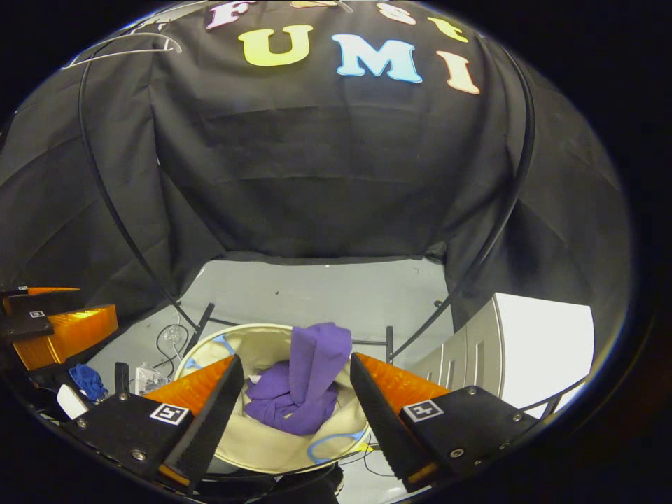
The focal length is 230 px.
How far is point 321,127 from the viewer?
2.354 ft

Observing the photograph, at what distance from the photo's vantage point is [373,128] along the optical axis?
727 millimetres

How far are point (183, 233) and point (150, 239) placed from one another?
0.24 m

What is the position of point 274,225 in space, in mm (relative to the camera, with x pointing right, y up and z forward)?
(-293, 148, 1036)

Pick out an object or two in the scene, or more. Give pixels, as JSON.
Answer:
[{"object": "round cream laundry hamper", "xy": [259, 445]}, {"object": "blue cloth", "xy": [87, 382]}, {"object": "white cabinet", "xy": [511, 350]}, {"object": "purple garment", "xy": [301, 388]}]

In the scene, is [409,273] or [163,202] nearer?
[163,202]

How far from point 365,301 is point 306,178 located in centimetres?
70.7

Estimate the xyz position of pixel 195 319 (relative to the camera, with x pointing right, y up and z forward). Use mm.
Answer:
(-711, -402, 942)

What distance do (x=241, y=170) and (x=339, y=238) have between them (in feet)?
1.93

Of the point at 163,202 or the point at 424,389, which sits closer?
the point at 424,389

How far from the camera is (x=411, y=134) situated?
2.427ft

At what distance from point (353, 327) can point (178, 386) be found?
96.8 cm

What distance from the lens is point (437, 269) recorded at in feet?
4.11

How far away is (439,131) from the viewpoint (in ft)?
2.37

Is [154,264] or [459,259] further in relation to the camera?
[459,259]

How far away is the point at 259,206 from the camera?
0.95 m

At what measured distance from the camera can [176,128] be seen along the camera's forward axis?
2.058 ft

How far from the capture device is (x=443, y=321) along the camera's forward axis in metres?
1.00
